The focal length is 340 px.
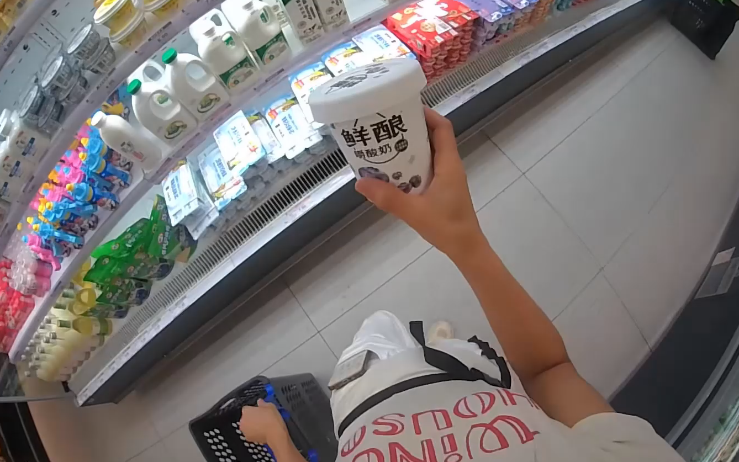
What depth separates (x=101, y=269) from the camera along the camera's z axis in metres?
1.01

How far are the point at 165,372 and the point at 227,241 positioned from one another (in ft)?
3.04

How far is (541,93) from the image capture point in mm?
1407

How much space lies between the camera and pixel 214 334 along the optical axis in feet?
4.57

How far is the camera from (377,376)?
0.48 m

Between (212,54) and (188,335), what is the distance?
117.2 centimetres

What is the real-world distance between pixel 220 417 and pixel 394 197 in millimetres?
1214

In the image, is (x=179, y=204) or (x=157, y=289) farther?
(x=157, y=289)

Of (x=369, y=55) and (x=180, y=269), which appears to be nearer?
(x=369, y=55)

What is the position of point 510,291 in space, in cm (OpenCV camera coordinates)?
(14.5, 6.1, 32.4)

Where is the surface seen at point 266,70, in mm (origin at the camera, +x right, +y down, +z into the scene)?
(-283, -442, 828)

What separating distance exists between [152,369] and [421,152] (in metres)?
1.79

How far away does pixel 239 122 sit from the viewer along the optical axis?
1022 millimetres

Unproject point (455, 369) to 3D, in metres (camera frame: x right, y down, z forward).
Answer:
(0.116, 0.187, 0.422)

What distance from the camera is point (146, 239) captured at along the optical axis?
3.214ft

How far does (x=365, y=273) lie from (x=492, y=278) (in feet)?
3.78

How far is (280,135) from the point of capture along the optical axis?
107.2 cm

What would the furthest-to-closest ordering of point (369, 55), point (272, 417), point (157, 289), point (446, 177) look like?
point (157, 289) > point (369, 55) > point (272, 417) > point (446, 177)

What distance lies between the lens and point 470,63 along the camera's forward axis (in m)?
1.16

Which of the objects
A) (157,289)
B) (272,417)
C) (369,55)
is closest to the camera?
(272,417)

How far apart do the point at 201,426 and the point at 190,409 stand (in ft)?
2.18

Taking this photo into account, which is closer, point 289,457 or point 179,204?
point 289,457

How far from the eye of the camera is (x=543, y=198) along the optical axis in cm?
151.4
